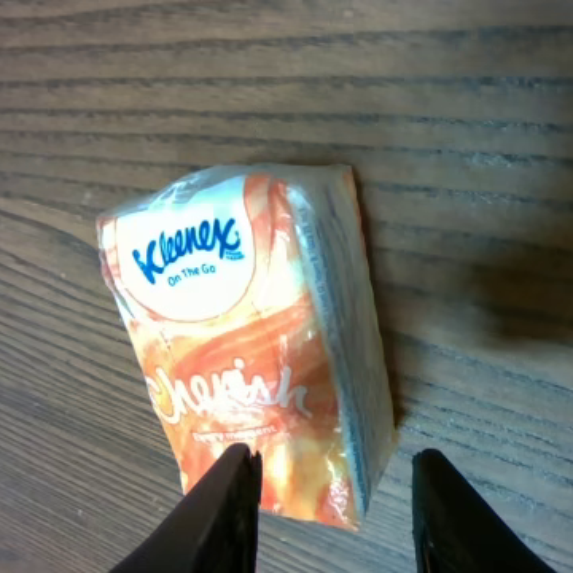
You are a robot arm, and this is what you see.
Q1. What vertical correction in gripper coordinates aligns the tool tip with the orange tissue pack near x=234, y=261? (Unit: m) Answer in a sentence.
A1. In the tool frame, the vertical correction needed to align with the orange tissue pack near x=234, y=261 is 0.036m up.

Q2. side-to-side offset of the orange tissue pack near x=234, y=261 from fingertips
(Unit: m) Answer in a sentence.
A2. The horizontal offset in the image from the tool tip to the orange tissue pack near x=234, y=261 is 0.021m left.

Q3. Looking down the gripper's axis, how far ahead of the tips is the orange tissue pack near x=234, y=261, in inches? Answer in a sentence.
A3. Measured along the approach axis, the fingertips are short of the orange tissue pack near x=234, y=261 by 0.6in.

